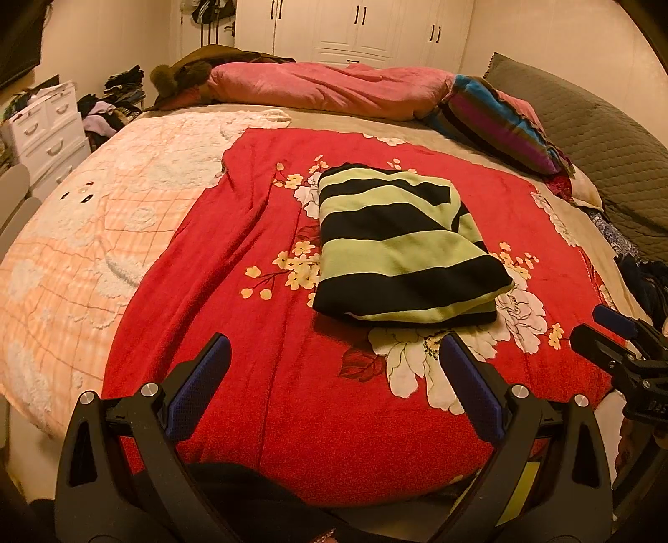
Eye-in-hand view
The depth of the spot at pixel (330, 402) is 0.199 m.
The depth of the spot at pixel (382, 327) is 0.255 m.
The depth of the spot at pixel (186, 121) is 0.640 m.
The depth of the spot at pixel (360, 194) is 0.301 m.
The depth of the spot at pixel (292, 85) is 0.729 m.
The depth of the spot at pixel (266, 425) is 0.176 m.
